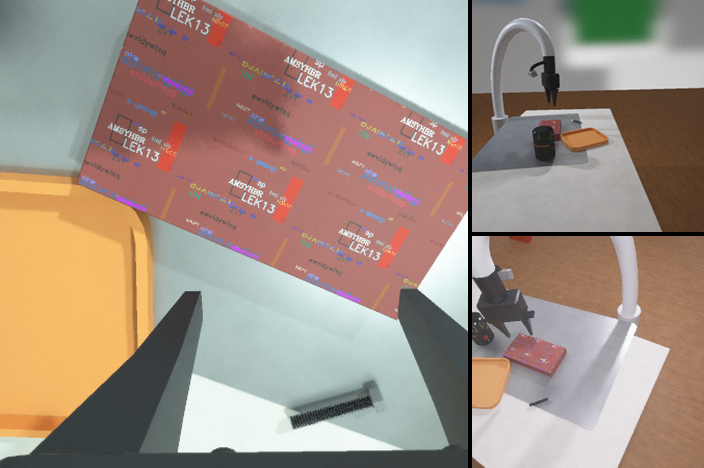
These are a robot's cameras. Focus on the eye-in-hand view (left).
**Determine the lateral and vertical displacement of the end effector required to align it with the bolt in the tool frame.**
4.0 cm right, then 15.3 cm down.

**how much do we shift the wrist sideways to center the fingers on the tray**
15.7 cm left.

**Project the fingertip-to-tray vector onto the approach axis: how long is it?**
12.9 cm.

**Determine if the end effector, advanced 9 cm along its pointing direction, would still be short of the bolt.**
Yes.

